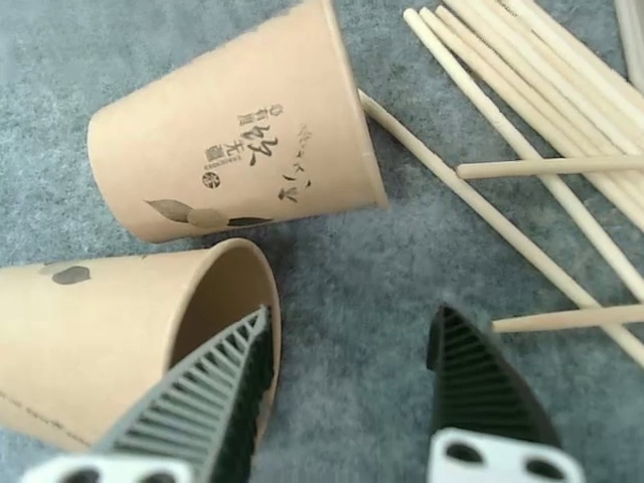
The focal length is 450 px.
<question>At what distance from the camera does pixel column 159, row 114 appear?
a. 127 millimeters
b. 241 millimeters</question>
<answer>a</answer>
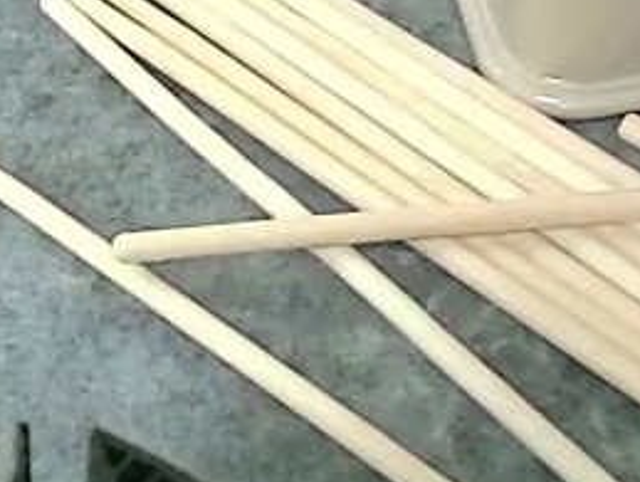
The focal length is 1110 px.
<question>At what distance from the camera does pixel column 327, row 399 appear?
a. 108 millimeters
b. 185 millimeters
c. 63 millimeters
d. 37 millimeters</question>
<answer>b</answer>
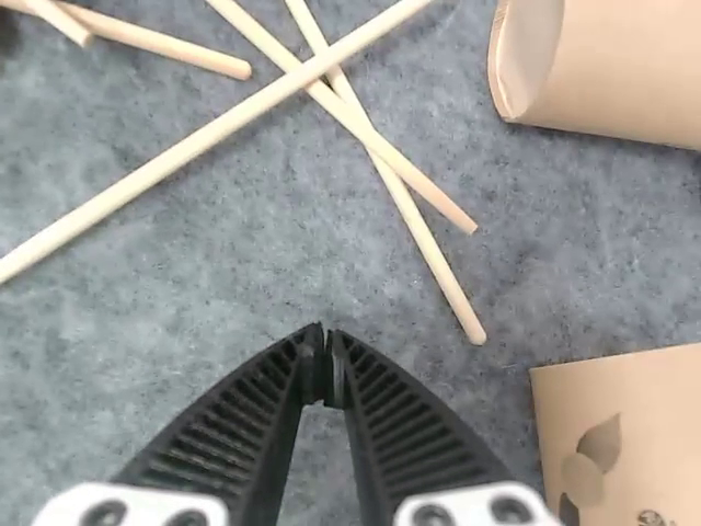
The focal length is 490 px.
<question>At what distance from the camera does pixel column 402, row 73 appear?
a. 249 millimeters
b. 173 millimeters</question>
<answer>b</answer>
